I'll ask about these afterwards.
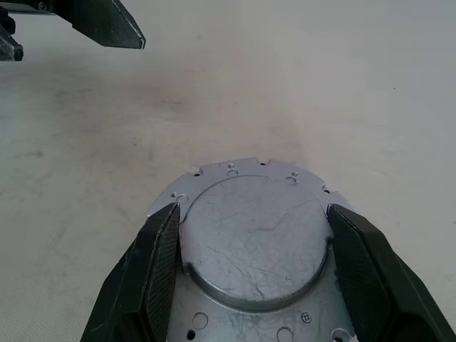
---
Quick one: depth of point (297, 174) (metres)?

0.120

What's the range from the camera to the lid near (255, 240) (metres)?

0.095

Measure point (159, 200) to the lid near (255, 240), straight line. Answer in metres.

0.041

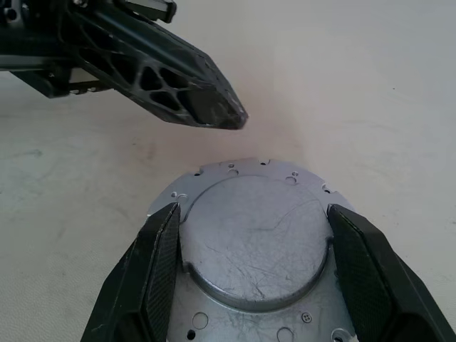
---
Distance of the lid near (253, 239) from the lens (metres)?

0.095

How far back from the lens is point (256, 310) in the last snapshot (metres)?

0.083

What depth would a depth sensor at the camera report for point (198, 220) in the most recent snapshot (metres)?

0.100

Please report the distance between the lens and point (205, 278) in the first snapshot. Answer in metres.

0.086

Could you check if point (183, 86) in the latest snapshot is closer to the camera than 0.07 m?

No.

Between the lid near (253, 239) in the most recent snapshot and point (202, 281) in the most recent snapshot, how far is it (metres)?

0.022

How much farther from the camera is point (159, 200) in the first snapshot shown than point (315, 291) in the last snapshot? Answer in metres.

0.024

